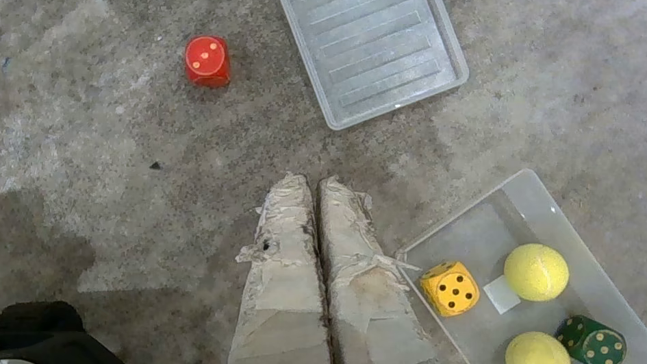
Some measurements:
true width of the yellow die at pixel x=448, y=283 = 0.053 m
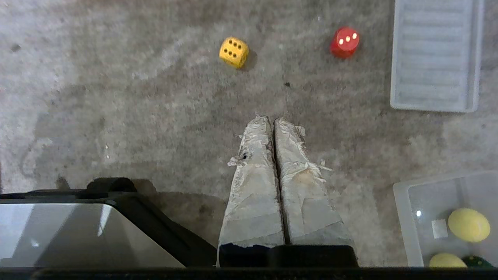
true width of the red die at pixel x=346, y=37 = 0.052 m
